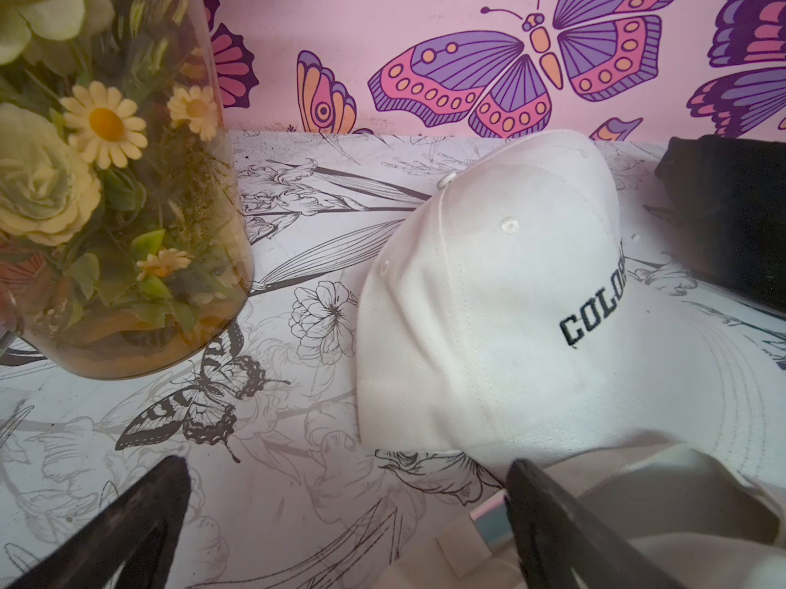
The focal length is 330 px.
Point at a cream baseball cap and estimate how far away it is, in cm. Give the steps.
Position in the image: (523, 353)
Opposite edges: (581, 452), (596, 149)
Size in pixels = √((596 − 581)² + (452 − 149)²) = 303 px
Actual size ≈ 14.9 cm
Depth = focal length × actual size ÷ size in pixels = 330 × 14.9 ÷ 303 = 16.2 cm
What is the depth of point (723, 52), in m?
0.343
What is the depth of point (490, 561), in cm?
14.1
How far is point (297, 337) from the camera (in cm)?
21.5
